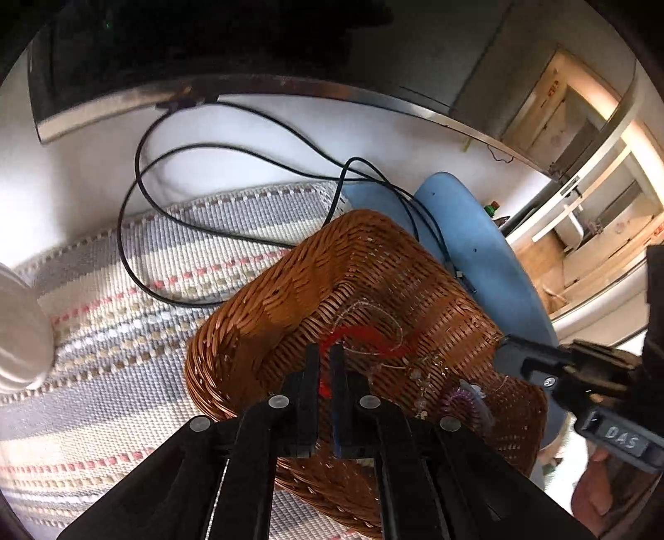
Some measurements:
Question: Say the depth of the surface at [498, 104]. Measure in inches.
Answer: 5.1 in.

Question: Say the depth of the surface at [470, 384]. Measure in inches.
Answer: 8.1 in.

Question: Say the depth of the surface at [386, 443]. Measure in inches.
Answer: 2.4 in.

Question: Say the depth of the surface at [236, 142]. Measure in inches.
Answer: 7.9 in.

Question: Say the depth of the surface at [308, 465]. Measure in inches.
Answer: 4.5 in.

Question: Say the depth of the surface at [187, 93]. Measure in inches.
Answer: 2.4 in.

